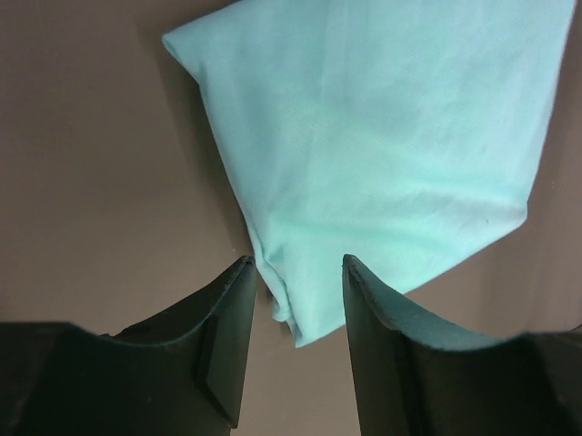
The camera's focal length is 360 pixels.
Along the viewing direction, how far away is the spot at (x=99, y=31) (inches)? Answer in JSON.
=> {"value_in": 5.6}
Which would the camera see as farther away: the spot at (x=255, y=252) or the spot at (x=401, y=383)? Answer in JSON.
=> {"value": "spot at (x=255, y=252)"}
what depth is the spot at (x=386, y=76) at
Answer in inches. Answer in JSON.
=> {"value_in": 6.9}
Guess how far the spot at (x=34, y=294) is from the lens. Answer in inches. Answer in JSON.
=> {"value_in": 6.5}
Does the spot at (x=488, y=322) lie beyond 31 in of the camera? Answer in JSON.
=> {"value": false}
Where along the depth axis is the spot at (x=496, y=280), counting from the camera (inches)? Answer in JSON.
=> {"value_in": 13.7}
